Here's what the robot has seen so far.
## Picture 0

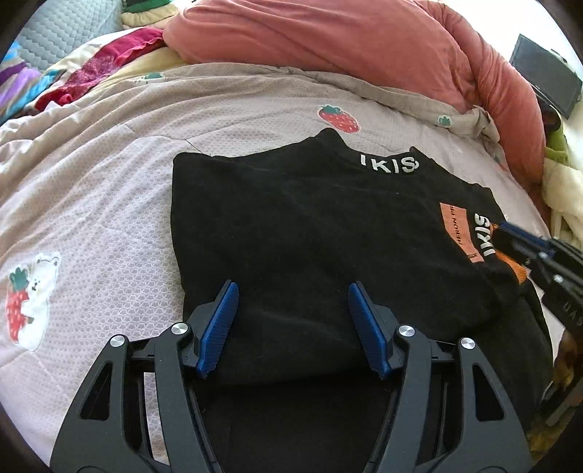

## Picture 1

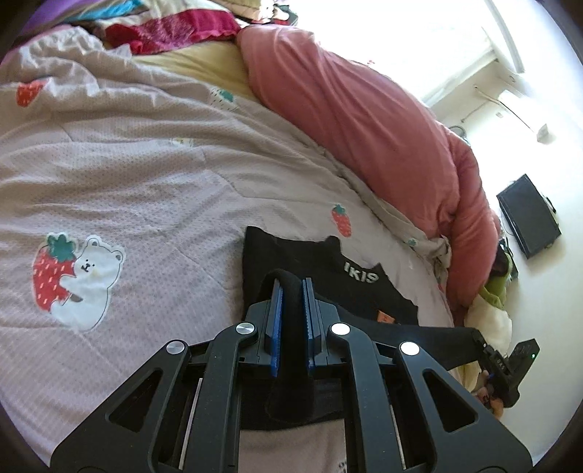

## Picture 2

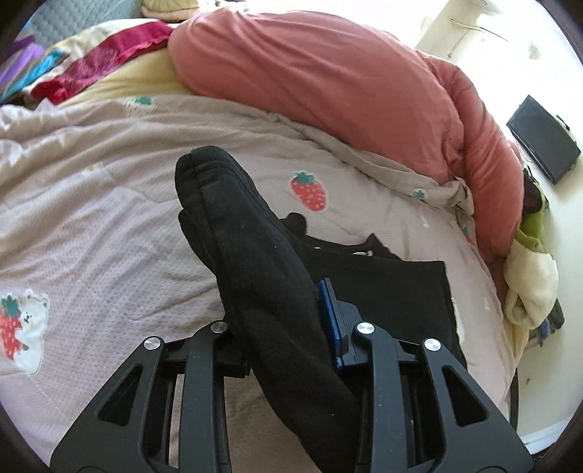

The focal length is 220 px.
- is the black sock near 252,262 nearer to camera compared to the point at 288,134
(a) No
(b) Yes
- b
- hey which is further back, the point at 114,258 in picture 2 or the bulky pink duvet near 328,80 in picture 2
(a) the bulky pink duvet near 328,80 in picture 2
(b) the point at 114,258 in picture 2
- a
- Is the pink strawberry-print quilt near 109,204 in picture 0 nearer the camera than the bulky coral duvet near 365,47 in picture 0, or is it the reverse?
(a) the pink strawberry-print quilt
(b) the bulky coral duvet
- a
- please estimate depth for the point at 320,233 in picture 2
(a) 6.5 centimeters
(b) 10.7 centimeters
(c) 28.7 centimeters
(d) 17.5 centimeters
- c
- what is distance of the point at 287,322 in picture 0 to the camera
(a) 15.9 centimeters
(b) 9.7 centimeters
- b
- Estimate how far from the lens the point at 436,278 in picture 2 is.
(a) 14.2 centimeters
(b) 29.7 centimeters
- b
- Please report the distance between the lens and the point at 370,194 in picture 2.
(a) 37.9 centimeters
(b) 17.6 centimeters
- a
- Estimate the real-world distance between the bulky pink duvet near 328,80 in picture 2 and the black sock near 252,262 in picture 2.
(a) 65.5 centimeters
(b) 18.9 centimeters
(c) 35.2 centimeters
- c
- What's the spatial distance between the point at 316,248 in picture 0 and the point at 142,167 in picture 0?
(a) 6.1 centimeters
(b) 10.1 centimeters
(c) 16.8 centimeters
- c
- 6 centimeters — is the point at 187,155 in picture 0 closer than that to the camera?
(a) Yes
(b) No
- b
